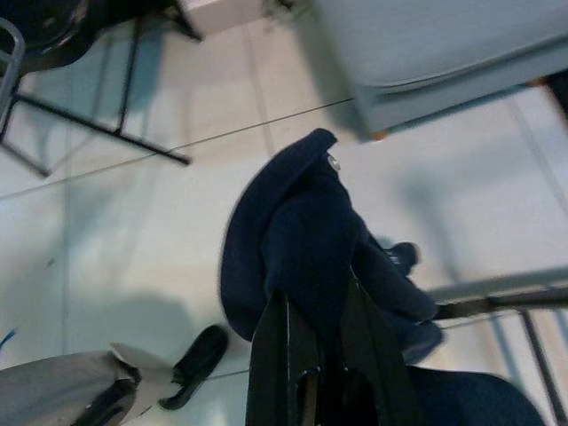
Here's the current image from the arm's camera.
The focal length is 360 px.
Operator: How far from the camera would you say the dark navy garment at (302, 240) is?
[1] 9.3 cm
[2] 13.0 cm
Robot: 1
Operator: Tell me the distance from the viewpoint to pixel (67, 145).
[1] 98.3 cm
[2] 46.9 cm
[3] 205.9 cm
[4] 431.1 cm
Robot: 1
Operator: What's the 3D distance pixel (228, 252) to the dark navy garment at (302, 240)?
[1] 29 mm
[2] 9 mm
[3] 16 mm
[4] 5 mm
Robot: 1
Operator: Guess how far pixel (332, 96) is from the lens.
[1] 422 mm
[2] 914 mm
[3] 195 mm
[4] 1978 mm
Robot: 2
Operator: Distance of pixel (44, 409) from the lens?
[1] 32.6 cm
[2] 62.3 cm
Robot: 1
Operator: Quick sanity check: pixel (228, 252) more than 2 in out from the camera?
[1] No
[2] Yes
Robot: 2
